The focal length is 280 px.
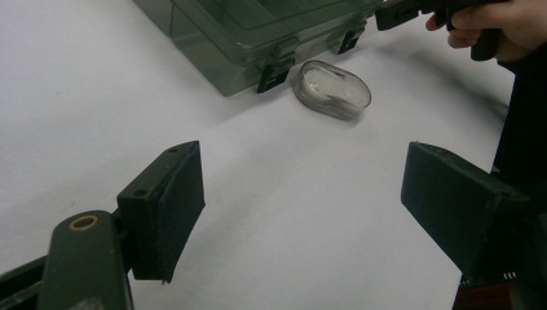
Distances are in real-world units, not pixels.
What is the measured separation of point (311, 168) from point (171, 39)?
0.138 meters

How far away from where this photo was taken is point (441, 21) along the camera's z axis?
0.989 feet

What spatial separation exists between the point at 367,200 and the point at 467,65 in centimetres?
33.2

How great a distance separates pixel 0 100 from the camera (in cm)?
14.0

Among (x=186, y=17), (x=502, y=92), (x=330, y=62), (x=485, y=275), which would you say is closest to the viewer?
(x=485, y=275)

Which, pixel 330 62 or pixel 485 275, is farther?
pixel 330 62

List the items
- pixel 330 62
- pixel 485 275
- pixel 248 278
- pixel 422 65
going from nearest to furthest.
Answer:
1. pixel 485 275
2. pixel 248 278
3. pixel 330 62
4. pixel 422 65

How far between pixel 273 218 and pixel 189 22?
0.440 ft

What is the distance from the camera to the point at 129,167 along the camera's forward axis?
14.7 centimetres

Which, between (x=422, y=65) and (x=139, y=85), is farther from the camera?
(x=422, y=65)

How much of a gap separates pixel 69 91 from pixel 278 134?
127mm

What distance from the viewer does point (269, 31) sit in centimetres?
18.0

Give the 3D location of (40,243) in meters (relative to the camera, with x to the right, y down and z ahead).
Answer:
(-0.097, 0.037, 0.116)

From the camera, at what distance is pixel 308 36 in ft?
0.683

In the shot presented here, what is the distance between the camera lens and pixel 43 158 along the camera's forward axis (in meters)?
0.133

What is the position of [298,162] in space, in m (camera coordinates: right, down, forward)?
(0.017, 0.005, 0.191)

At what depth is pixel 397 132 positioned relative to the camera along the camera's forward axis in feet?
0.826

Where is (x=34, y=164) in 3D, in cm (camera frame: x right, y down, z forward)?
(-11.2, 0.5, 13.0)

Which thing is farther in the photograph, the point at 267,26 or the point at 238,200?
the point at 267,26

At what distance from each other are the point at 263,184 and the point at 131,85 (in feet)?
0.333

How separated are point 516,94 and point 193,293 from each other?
0.440 metres

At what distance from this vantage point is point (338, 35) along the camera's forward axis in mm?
258

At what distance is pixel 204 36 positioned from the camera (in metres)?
0.177
